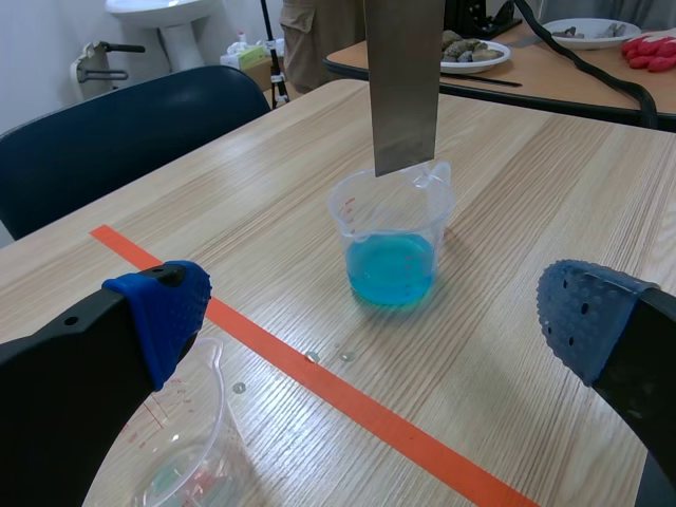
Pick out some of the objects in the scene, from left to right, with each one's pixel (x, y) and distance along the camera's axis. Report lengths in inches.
- dark blue chair: [54, 165]; 21.7 in
- clear plastic measuring cup: [184, 447]; 10.7 in
- cardboard box: [260, 72]; 84.7 in
- black tripod: [278, 78]; 78.4 in
- clear plastic measuring cup: [391, 226]; 15.3 in
- metal plate: [404, 37]; 8.5 in
- white plate: [446, 68]; 28.7 in
- orange tape strip: [469, 480]; 9.4 in
- white plate: [588, 26]; 34.1 in
- red glove: [656, 52]; 26.7 in

